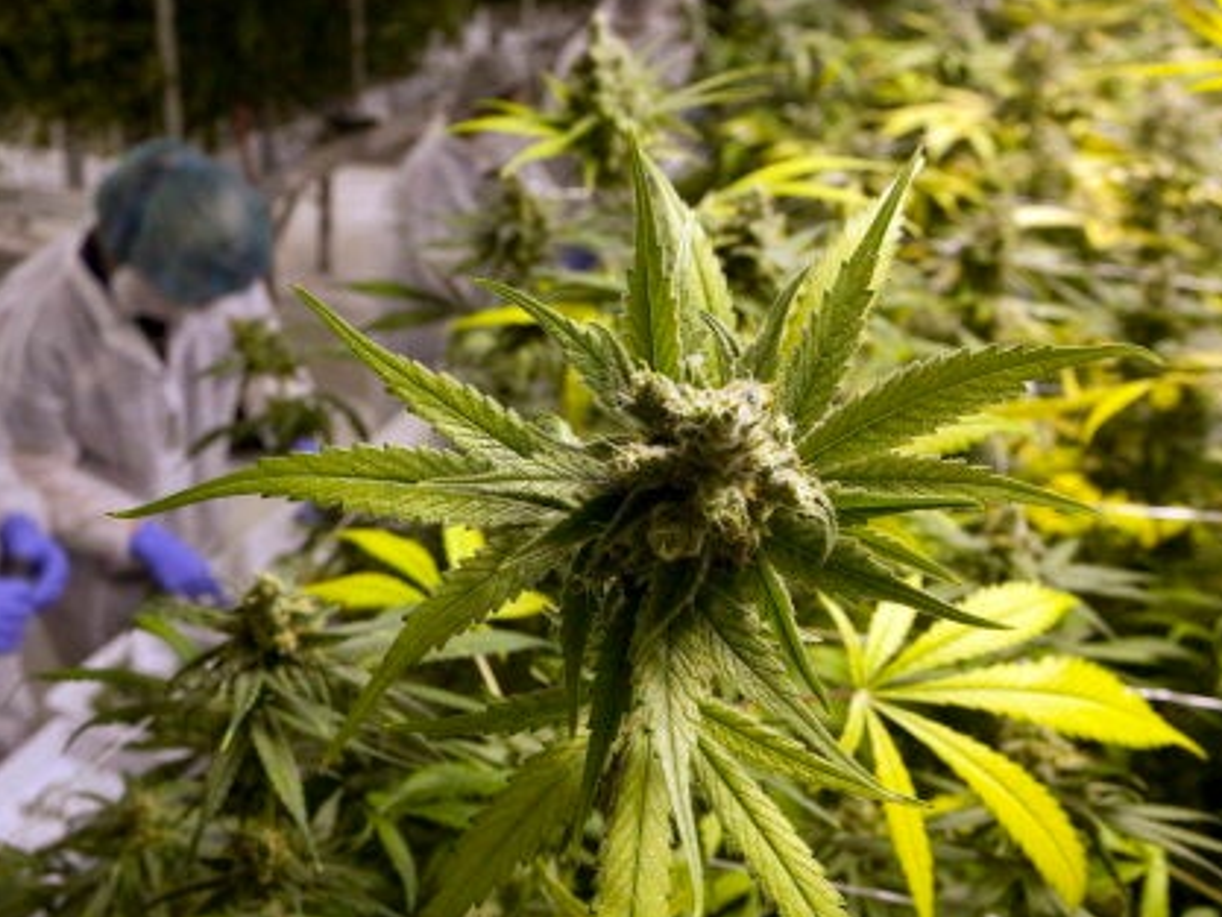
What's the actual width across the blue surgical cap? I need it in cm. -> 25 centimeters.
